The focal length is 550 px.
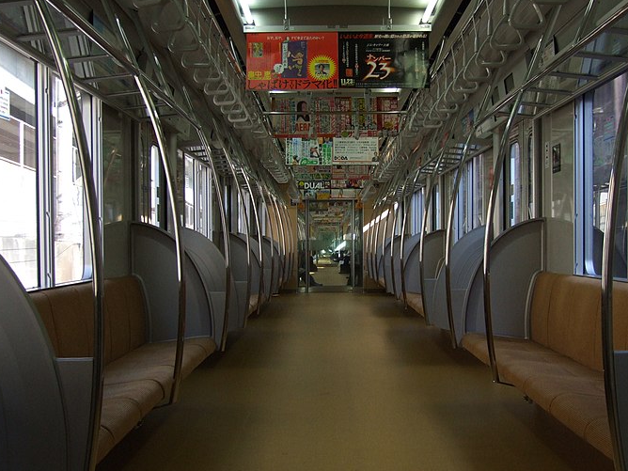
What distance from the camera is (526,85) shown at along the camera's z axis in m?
3.04

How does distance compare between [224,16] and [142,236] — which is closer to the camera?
[142,236]

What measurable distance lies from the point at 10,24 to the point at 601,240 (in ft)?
13.8

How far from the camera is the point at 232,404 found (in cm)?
388

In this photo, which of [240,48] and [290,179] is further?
[290,179]

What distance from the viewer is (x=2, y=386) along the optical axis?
1.88 metres

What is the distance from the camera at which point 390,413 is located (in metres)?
3.61

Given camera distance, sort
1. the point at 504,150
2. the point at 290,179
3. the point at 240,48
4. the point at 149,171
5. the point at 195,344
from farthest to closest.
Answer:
the point at 290,179 > the point at 240,48 > the point at 149,171 > the point at 195,344 > the point at 504,150

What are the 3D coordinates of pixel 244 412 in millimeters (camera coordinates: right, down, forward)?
(-465, 1193, 3690)

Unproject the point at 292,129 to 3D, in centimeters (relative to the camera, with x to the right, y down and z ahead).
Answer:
(-30, -154, 802)

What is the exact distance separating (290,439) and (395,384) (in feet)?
4.86

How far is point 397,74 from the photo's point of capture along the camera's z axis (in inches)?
212

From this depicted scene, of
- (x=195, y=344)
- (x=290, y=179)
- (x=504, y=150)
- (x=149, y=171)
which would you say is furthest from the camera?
(x=290, y=179)

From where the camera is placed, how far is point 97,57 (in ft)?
9.63

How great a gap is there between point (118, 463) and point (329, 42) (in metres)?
4.07

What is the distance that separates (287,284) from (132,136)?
9349 millimetres

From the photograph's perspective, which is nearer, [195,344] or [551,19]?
[551,19]

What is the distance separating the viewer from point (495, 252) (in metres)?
4.51

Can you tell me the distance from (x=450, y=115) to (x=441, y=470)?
4.29 m

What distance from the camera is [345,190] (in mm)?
15413

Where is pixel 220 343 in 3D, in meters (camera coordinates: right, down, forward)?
(-0.78, 0.91, 4.60)

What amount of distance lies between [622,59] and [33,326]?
10.8 feet

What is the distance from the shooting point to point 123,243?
4.36m
